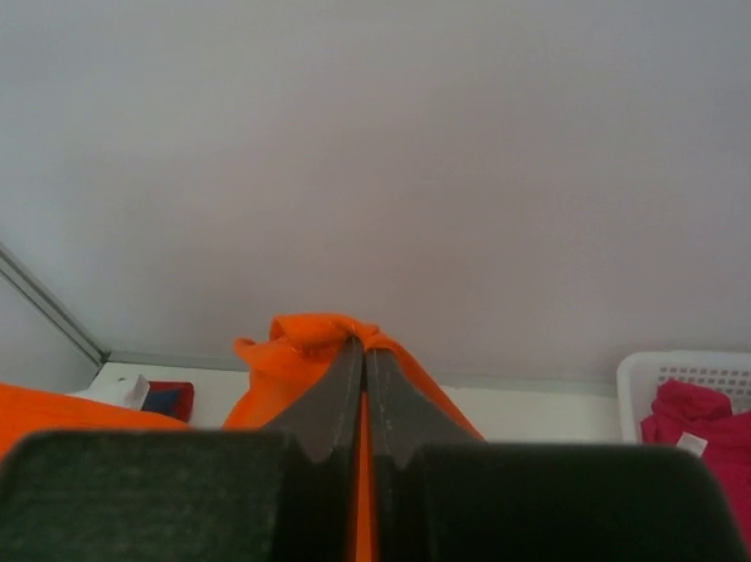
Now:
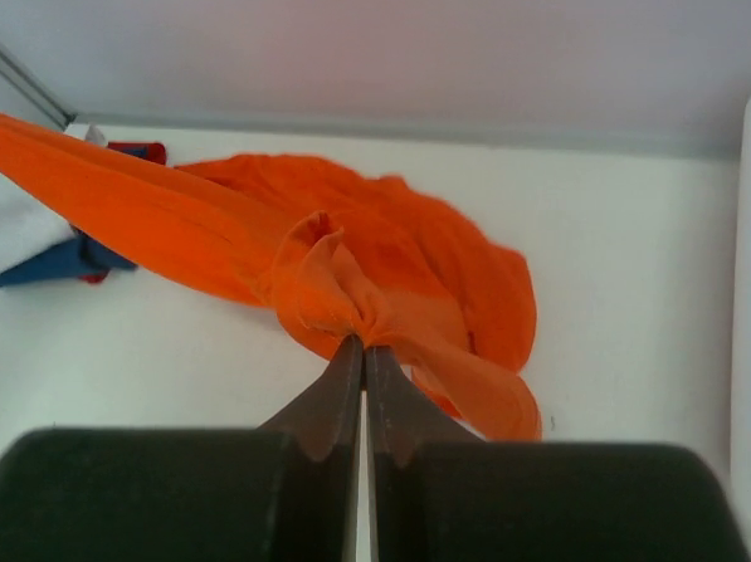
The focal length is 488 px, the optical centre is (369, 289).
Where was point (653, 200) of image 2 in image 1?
[579, 425]
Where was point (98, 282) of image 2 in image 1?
hidden
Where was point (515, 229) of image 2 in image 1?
hidden
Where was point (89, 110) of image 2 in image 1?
[123, 349]
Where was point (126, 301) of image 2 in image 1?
hidden
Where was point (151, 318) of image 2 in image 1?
hidden
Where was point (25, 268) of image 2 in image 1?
hidden
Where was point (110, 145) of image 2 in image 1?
[147, 386]
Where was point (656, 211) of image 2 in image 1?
[582, 435]
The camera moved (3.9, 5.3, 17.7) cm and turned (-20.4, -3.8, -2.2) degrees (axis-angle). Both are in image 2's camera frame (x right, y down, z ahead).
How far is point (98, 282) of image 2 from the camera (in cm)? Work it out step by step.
In image 1: hidden, so can't triangulate
Depth by eye ≈ 62.3 cm
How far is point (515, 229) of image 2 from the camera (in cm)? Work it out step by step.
In image 1: hidden, so can't triangulate
Depth by eye ≈ 52.8 cm
